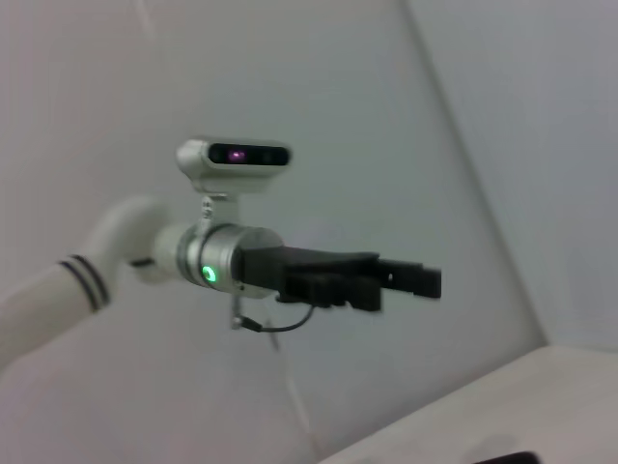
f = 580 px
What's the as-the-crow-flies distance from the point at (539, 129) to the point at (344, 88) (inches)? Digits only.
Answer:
12.3
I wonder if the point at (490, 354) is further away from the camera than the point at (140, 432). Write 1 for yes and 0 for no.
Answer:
1
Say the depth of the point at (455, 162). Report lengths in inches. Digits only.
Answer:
38.6
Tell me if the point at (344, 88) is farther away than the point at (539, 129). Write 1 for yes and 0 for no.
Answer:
1
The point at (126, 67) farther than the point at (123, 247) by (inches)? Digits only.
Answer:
12.2
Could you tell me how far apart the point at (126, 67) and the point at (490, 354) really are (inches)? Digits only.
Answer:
28.2
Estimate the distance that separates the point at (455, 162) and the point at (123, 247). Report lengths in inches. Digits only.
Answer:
23.9
